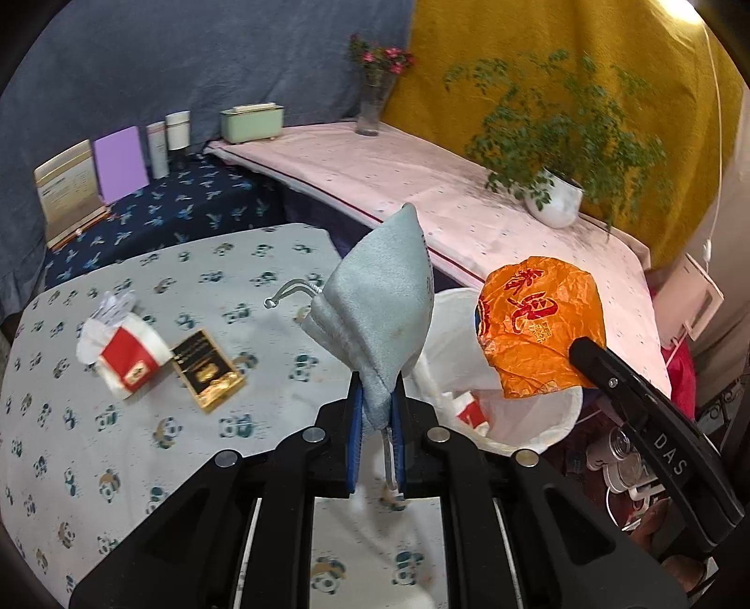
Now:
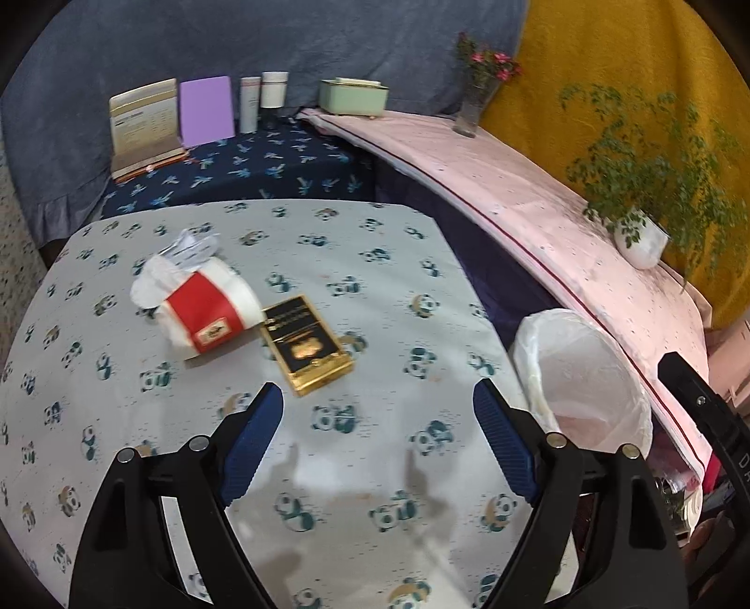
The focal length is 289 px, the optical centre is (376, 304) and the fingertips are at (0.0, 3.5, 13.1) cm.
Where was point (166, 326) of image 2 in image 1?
[104, 376]
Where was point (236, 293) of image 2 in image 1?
[148, 339]
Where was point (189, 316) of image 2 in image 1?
[118, 364]
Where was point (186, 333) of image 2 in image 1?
[118, 378]
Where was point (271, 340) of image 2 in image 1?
[181, 372]
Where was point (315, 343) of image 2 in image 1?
[213, 367]
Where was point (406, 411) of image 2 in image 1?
[293, 411]
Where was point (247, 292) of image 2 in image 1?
[156, 336]
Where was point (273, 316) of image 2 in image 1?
[180, 352]
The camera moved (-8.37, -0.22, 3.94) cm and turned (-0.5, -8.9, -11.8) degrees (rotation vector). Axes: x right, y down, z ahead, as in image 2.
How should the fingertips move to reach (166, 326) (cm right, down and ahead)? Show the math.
In image 1: (104, 376)
Lens distortion: too large to triangulate
Depth by eye ≈ 19.2 cm
Right of the camera ≈ -17.3 cm
Down from the camera ≈ 1.8 cm
From the fingertips = (right, down, depth) − fingertips = (-17.3, 1.8, 19.2) − (0.0, 3.5, 13.1) = (-17.3, -1.7, 6.1) cm
Between the fingers? no
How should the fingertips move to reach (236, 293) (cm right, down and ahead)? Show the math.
In image 1: (148, 339)
Lens distortion: too large to triangulate
Depth by eye ≈ 22.6 cm
Right of the camera ≈ -11.9 cm
Down from the camera ≈ -0.9 cm
From the fingertips = (right, down, depth) − fingertips = (-11.9, -0.9, 22.6) − (0.0, 3.5, 13.1) = (-11.9, -4.4, 9.5) cm
Between the fingers? no
